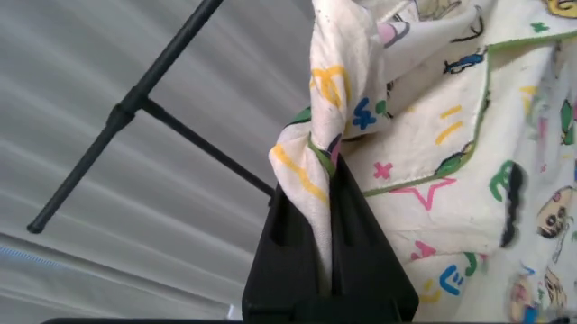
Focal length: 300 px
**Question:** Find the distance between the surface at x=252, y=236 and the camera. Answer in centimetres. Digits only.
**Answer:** 156.0

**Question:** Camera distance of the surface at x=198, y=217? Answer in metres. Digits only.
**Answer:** 1.392

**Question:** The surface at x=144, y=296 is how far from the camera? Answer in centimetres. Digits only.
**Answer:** 150.1

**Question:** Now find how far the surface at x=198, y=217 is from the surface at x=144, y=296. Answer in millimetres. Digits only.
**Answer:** 548

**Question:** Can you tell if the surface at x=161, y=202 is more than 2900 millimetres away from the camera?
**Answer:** No.

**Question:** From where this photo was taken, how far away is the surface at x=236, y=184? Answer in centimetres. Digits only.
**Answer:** 138.9

